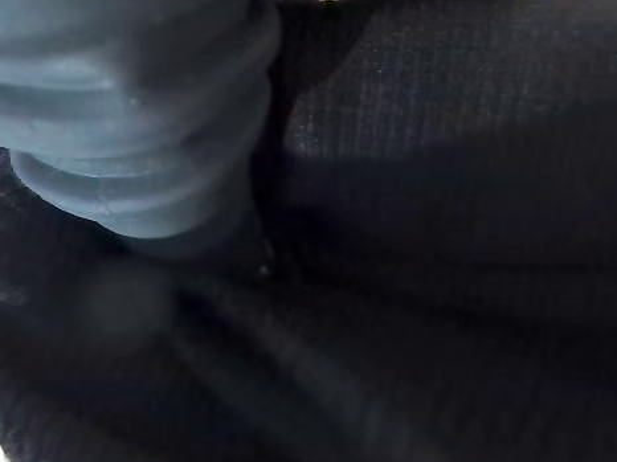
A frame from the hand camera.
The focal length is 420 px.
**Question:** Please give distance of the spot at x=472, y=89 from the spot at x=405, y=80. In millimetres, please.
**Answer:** My estimate is 10 mm.

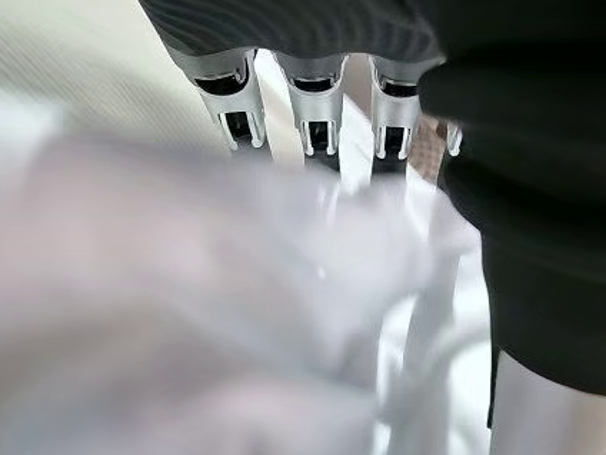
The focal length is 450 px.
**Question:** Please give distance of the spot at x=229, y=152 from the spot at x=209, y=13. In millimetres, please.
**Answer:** My estimate is 64 mm.

